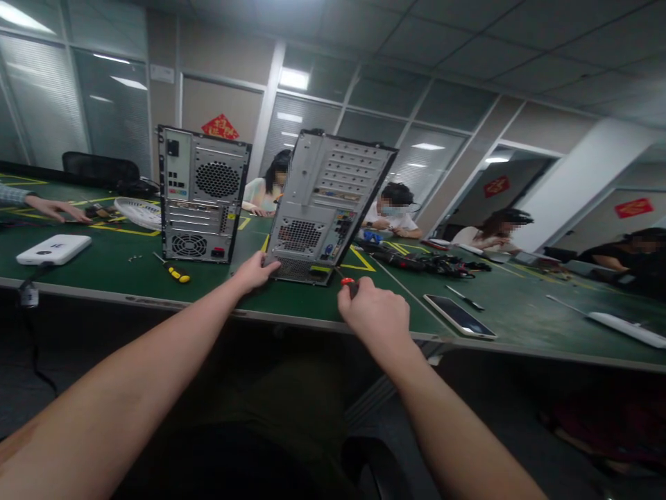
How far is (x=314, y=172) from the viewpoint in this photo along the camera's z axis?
0.416 meters

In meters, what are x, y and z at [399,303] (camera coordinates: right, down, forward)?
(0.089, 0.101, 0.333)

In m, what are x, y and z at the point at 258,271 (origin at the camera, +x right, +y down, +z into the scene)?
(-0.154, 0.060, 0.427)

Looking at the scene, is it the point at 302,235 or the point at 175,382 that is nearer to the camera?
the point at 175,382

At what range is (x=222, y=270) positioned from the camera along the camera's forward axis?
0.539m

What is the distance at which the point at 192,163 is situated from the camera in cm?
39.0

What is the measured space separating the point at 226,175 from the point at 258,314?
379mm

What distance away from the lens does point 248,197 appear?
1447 mm

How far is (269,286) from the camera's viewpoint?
0.519 meters

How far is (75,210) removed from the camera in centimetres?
50.0

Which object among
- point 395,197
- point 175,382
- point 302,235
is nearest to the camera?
point 175,382

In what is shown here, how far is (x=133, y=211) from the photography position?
586 mm

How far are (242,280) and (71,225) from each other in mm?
650

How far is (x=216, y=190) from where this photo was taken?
43.3 cm

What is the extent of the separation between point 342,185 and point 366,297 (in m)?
0.283

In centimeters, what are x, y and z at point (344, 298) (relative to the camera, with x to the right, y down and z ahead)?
(1.5, 10.3, 35.9)

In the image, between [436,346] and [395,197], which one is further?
[395,197]

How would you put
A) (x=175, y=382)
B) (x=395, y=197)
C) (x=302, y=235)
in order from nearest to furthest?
(x=175, y=382)
(x=302, y=235)
(x=395, y=197)

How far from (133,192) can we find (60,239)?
2.633 feet

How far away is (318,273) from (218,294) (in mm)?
272

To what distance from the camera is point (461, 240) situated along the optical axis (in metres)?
2.048

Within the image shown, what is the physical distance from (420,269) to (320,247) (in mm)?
521
